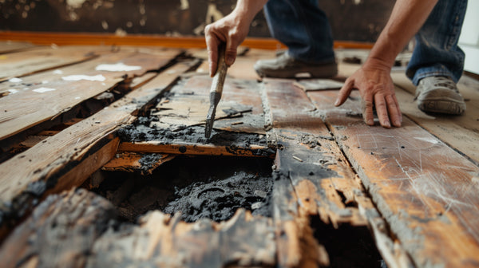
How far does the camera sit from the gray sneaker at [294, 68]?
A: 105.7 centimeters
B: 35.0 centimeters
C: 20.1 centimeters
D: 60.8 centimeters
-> A
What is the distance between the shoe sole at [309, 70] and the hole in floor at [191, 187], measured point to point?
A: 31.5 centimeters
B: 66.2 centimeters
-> B
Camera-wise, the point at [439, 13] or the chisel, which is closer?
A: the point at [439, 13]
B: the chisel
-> B
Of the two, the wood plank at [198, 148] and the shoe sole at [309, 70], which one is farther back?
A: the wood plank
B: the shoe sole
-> B
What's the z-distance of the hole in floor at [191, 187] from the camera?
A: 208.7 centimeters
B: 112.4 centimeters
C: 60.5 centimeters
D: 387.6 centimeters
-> C
